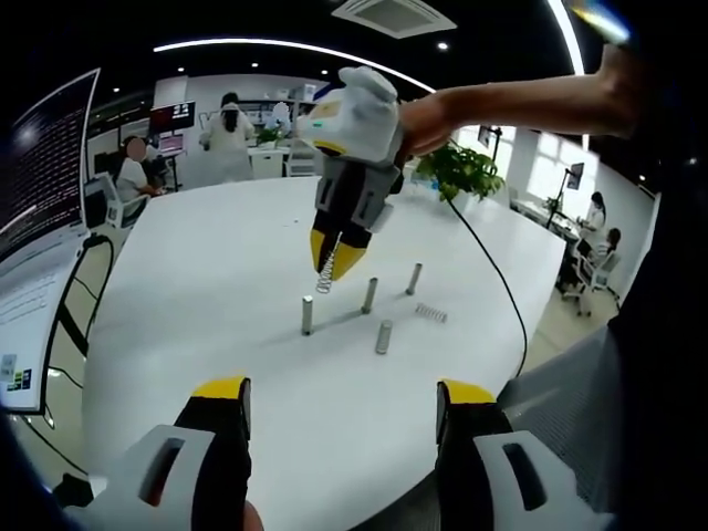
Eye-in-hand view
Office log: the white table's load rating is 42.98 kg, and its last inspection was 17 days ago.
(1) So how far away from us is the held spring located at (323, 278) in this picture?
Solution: ~25.8 centimeters.
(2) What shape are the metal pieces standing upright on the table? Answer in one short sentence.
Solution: They are slim cylinders.
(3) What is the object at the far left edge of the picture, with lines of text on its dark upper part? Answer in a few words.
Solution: A computer screen.
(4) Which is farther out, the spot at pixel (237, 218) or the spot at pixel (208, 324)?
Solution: The spot at pixel (237, 218).
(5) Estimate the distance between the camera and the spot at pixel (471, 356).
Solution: ~29.2 centimeters.
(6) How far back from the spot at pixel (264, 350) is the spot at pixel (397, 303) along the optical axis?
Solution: ~11.0 centimeters.
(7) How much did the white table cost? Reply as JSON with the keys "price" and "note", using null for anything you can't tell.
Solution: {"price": null, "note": "The table's price can't be told from the photo."}
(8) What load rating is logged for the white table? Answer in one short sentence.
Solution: The white table's load rating is logged as 42.98 kg.
